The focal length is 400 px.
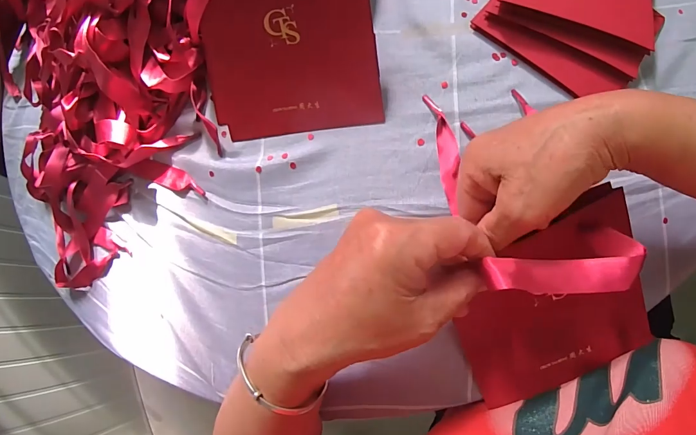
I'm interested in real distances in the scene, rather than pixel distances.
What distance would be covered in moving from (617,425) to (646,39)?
291 millimetres

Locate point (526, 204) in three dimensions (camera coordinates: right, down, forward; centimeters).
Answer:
(8.5, -0.5, 17.7)

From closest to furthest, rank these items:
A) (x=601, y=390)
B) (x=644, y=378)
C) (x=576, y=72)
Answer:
(x=644, y=378) < (x=601, y=390) < (x=576, y=72)

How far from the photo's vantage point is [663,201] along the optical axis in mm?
241

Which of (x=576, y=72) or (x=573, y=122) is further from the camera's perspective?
(x=576, y=72)

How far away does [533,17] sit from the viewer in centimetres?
25.5

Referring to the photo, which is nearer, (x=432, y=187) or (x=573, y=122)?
(x=573, y=122)

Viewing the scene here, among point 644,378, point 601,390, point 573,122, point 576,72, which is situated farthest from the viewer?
point 576,72

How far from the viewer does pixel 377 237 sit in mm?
180

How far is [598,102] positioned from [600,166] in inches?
1.29

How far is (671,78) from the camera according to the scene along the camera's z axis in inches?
9.33

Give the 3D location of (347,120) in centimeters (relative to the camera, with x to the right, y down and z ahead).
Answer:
(-0.2, -7.6, 30.6)

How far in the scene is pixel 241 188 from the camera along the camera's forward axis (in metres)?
0.328

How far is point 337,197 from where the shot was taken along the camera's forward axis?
1.017ft

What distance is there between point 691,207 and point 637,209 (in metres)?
0.055

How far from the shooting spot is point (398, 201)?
0.295 metres

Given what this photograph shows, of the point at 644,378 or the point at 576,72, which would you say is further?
the point at 576,72

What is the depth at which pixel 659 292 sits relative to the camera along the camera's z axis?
23.7 centimetres

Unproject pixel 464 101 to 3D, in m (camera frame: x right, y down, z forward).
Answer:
(0.089, -0.090, 0.287)

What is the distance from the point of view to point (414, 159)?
295 mm

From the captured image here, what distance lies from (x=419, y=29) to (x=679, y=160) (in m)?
0.230

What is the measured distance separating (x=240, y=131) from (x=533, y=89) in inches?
9.71

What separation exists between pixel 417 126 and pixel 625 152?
166 millimetres
